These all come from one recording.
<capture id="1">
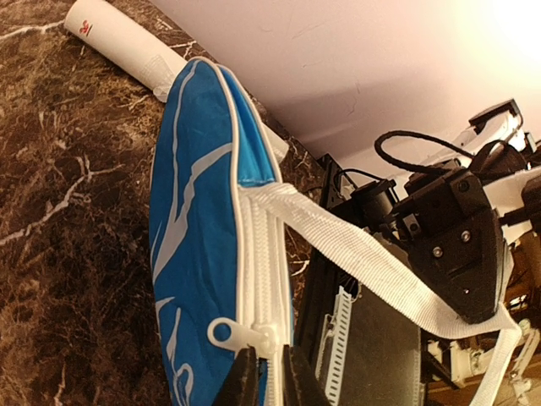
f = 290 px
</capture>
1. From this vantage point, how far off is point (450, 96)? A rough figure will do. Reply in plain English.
The depth of point (450, 96) is 539 mm.
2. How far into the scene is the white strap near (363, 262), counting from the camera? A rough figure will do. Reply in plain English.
From the lens, the white strap near (363, 262) is about 110 mm away.
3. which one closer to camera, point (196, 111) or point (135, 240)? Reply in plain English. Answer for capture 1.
Of point (196, 111) and point (135, 240), nearest the camera position is point (196, 111).
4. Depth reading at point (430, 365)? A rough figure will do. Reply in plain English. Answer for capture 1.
The camera's distance to point (430, 365) comes out to 644 mm.
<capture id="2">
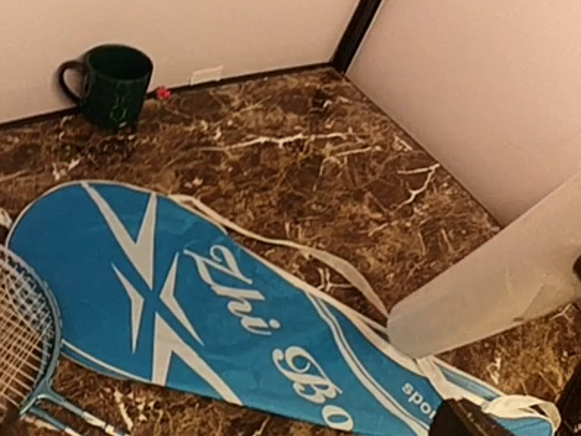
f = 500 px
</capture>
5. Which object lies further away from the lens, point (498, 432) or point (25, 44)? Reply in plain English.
For point (498, 432) versus point (25, 44), the deeper object is point (25, 44).
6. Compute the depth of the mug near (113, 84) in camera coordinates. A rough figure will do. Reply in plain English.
The mug near (113, 84) sits 574 mm from the camera.
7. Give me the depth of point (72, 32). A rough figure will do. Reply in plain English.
The range from the camera to point (72, 32) is 565 mm.
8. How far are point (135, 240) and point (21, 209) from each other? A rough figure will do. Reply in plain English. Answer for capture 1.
Between point (135, 240) and point (21, 209), the distance is 124 mm.
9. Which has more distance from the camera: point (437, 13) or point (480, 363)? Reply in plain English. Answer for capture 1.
Between point (480, 363) and point (437, 13), the one lying at greater depth is point (480, 363).
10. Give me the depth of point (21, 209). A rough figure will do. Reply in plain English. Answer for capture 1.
From where the picture was taken, point (21, 209) is about 204 mm away.
